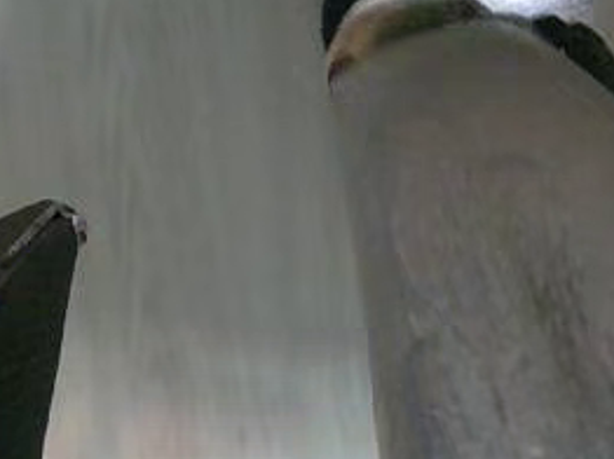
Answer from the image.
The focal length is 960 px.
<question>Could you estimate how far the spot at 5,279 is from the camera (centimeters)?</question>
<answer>8.9</answer>
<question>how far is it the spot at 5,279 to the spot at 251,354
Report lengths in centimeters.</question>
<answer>60.8</answer>
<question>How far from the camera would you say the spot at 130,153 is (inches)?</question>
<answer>25.4</answer>
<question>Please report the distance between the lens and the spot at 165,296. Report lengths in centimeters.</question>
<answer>68.1</answer>
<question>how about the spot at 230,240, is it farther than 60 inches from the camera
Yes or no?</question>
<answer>no</answer>
